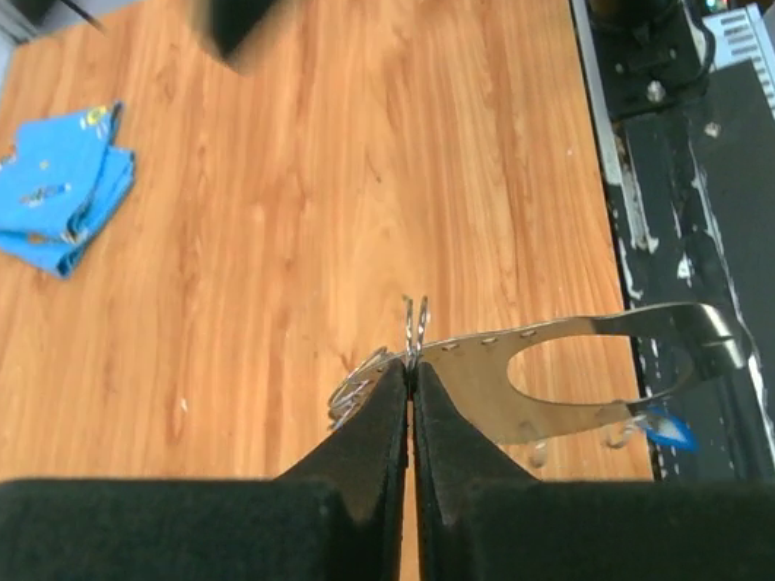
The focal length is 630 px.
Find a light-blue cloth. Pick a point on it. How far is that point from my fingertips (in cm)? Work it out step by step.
Where the fingertips would meet: at (409, 366), depth ≈ 14.9 cm
Light-blue cloth: at (43, 208), depth ≈ 64.5 cm
Ahead = object depth - fingertip depth = 64.5 - 14.9 = 49.6 cm
Right of the fingertips ≈ -38.0 cm
Down from the fingertips ≈ -10.1 cm
Distance = √(ahead² + right² + down²) = √(49.6² + (-38.0)² + (-10.1)²) = 63.3 cm
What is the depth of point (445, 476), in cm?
8.1
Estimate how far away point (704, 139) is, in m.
0.440
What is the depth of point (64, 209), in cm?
63.1
